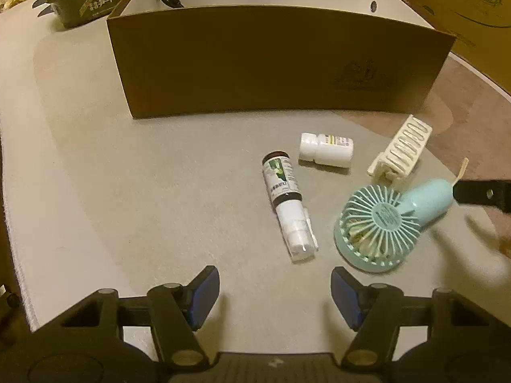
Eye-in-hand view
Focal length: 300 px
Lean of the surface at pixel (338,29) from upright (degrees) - 1°
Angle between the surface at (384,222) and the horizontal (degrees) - 1°
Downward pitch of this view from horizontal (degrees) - 56°
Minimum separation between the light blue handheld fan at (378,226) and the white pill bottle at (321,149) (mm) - 38 mm
